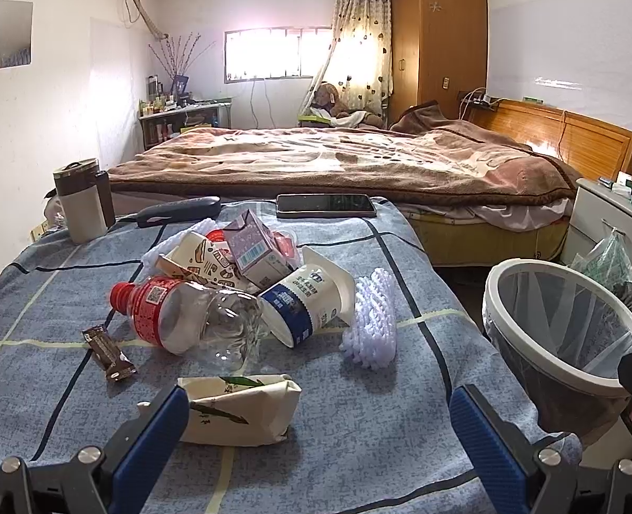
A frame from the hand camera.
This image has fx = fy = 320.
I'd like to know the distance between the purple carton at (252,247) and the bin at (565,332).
46.1 centimetres
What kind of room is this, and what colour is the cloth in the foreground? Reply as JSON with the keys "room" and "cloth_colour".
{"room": "bedroom", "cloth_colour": "blue"}
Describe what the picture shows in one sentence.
A two-jawed gripper reaches over a blue cloth strewn with empty packaging, including a plastic bottle and a paper cup, with a lined bin to the right and a bed with a brown patterned blanket behind.
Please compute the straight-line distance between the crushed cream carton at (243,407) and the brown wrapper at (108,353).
15.8 centimetres
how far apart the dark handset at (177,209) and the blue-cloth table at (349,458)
45.0 centimetres
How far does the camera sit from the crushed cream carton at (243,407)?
16.0 centimetres
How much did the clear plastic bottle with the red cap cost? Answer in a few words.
Can't tell from the photo.
